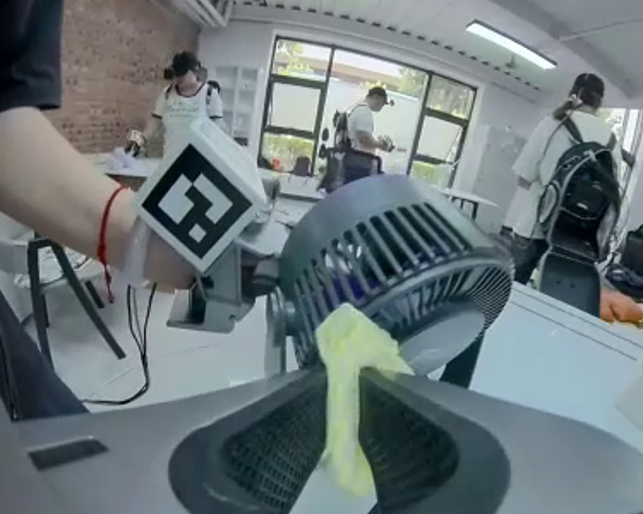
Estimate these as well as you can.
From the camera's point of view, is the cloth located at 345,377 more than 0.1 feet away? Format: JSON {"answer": true}
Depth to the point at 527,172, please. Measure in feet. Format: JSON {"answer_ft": 2.9}
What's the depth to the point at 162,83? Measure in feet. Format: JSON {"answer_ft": 8.5}
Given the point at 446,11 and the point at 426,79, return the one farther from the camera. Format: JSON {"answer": "point at 426,79"}
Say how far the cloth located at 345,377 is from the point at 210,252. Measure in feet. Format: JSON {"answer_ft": 0.4}
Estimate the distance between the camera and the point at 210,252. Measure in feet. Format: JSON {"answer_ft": 0.5}
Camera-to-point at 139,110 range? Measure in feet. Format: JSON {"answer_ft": 7.7}
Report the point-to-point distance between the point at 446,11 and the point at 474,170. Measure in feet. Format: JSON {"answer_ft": 8.1}
